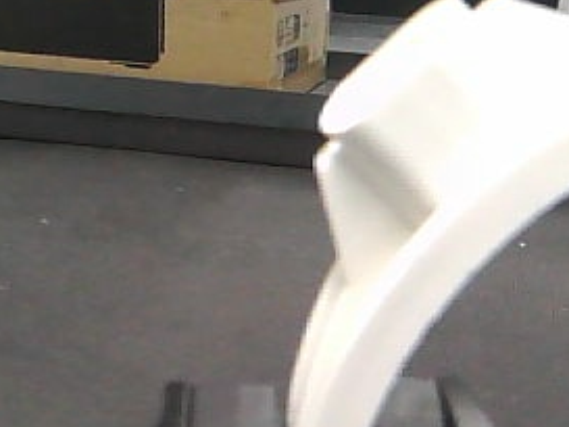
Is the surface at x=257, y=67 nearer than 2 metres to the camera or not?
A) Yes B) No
A) Yes
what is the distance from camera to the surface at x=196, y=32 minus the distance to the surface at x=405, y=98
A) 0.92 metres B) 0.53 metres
A) 0.92 metres
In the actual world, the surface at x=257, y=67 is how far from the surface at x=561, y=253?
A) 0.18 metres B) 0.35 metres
B) 0.35 metres
